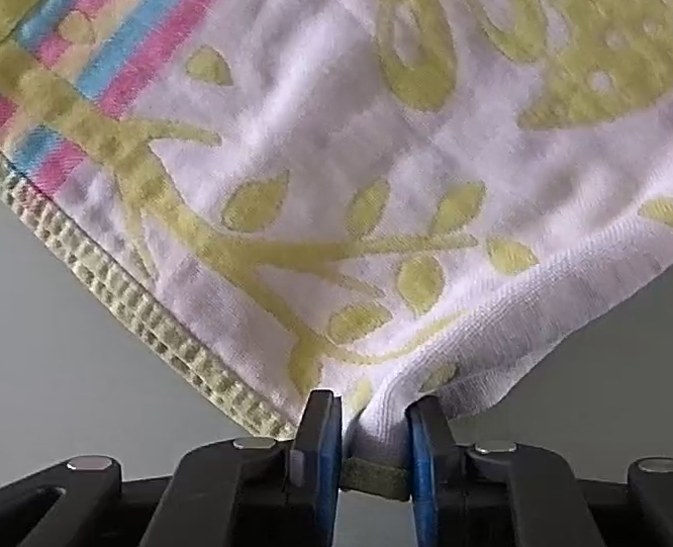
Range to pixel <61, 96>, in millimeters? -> 200 mm
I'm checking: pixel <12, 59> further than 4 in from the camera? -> Yes
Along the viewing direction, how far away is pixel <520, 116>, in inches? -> 7.9 in
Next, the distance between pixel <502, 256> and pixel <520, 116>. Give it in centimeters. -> 4.1 cm
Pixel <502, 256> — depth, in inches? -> 7.6 in
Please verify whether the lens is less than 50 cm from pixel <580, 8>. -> Yes
